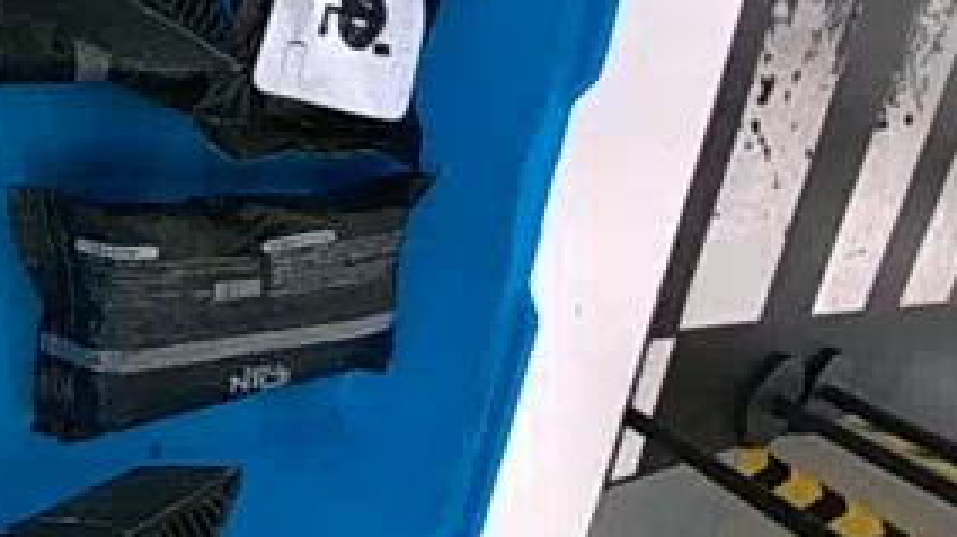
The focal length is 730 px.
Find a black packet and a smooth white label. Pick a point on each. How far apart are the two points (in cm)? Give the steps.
Black packet: pixel (218, 295), depth ≈ 22.9 cm
Smooth white label: pixel (343, 42), depth ≈ 22.6 cm
Gap across the image ≈ 8.8 cm
Depth gap = 22.9 - 22.6 = 0.3 cm
Straight-line distance = √(gap across the image² + depth gap²) = √(8.8² + 0.3²) = 8.8 cm
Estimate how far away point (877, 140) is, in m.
2.25
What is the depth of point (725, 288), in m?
1.98
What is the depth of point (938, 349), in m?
3.38
